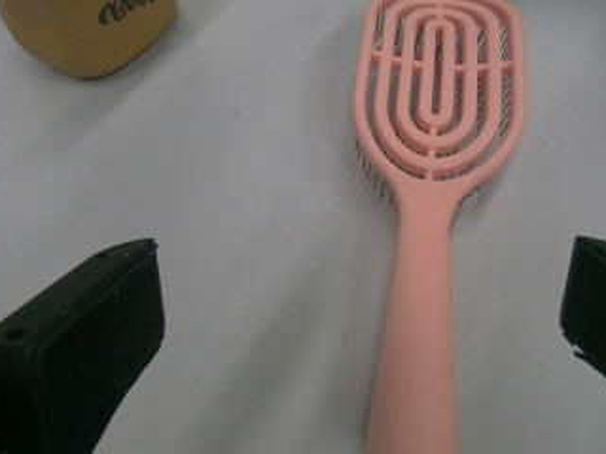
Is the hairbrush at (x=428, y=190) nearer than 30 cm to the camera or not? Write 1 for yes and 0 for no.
1
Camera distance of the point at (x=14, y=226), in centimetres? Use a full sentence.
The point at (x=14, y=226) has a depth from the camera of 18.6 cm.
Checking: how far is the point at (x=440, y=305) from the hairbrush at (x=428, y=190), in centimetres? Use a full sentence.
distance from the point at (x=440, y=305) to the hairbrush at (x=428, y=190) is roughly 4.8 cm
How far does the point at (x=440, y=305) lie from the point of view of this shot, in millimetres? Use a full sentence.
The range from the camera to the point at (x=440, y=305) is 146 mm.
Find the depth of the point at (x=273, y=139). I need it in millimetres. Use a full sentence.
The depth of the point at (x=273, y=139) is 205 mm.
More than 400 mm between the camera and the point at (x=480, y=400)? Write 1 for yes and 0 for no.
0
